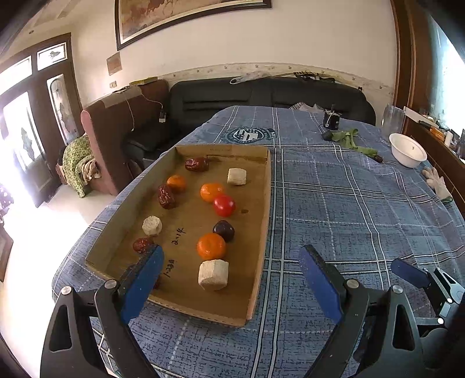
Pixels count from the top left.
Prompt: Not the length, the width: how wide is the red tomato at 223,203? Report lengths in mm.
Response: 29 millimeters

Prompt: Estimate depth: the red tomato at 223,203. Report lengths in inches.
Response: 9.4 inches

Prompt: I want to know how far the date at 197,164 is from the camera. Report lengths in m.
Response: 0.326 meters

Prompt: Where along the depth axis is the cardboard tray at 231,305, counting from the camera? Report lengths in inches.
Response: 6.2 inches

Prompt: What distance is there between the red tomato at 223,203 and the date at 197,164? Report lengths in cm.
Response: 12.3 centimeters

